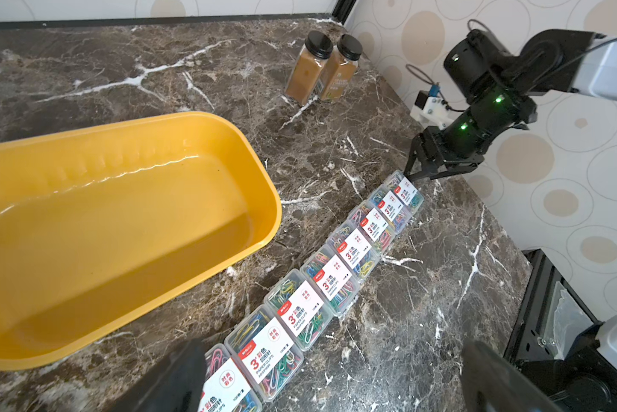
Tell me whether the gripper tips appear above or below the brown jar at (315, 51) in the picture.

below

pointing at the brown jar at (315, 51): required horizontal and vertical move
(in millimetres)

22 left and 69 up

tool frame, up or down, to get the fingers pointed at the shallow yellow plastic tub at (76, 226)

down

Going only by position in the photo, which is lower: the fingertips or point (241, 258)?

the fingertips

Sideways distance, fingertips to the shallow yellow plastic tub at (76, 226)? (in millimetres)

241 left

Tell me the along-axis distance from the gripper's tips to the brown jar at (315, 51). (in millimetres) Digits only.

405

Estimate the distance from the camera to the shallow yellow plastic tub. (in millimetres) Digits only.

272

